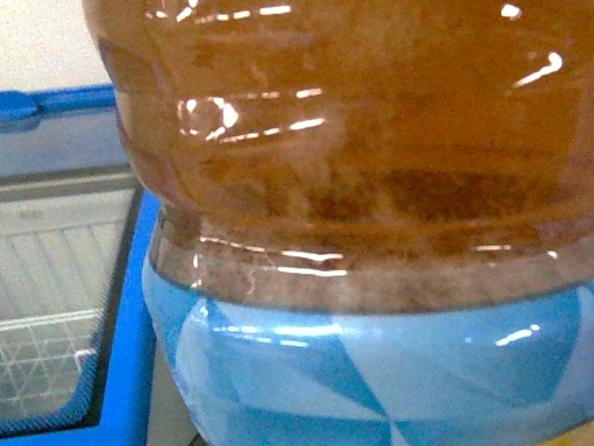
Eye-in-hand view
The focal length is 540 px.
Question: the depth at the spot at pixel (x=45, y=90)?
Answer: 79.2 centimetres

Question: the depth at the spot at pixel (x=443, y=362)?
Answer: 5.9 centimetres

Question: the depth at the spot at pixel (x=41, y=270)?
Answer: 74.0 centimetres

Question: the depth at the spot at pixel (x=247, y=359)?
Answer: 6.5 centimetres

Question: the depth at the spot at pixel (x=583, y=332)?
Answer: 6.7 centimetres

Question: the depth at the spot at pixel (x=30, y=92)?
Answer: 79.4 centimetres

